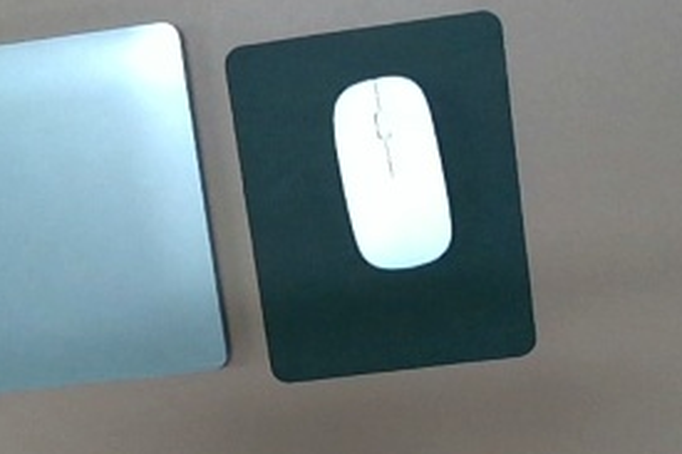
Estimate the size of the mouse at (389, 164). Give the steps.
True span ≈ 11.3 cm
Edges: (374, 80), (409, 266)
Span in the image = √((409 - 374)² + (266 - 80)²) = 189 px
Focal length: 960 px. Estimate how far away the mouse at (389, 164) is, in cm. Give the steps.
Distance = focal length · true span / span in the image = 960 · 11.3 / 189 = 57.4 cm
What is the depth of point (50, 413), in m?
0.616
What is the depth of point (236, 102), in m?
0.577
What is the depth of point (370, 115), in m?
0.571
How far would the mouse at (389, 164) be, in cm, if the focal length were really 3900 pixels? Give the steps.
Distance = focal length · true span / span in the image = 3900 · 11.3 / 189 = 233.2 cm
